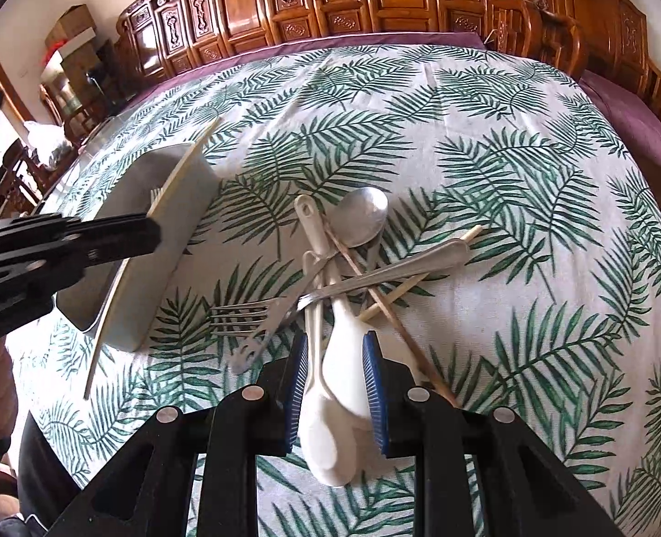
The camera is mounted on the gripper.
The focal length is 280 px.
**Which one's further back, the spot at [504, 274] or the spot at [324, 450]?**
spot at [504, 274]

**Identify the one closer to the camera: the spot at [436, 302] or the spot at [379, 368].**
spot at [379, 368]

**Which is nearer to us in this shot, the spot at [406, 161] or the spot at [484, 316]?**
spot at [484, 316]

